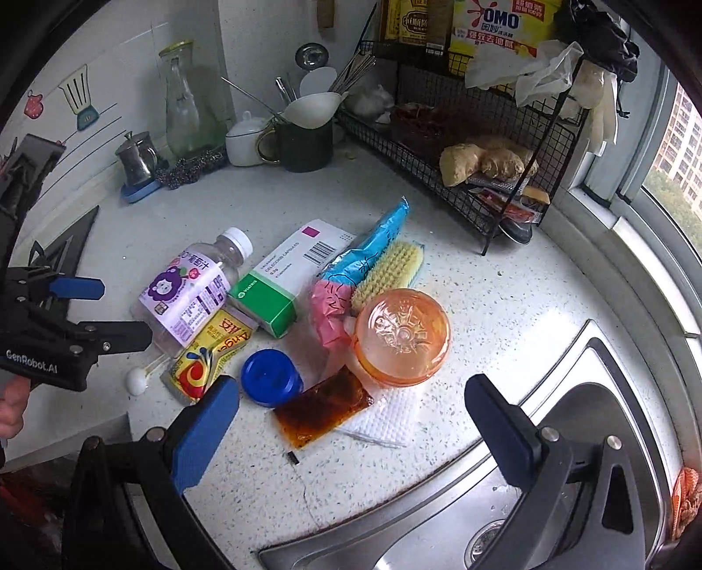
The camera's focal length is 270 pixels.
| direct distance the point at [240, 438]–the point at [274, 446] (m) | 0.03 |
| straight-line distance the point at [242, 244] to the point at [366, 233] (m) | 0.14 |
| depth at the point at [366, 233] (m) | 0.30 |
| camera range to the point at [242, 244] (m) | 0.24 |
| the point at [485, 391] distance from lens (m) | 0.08 |
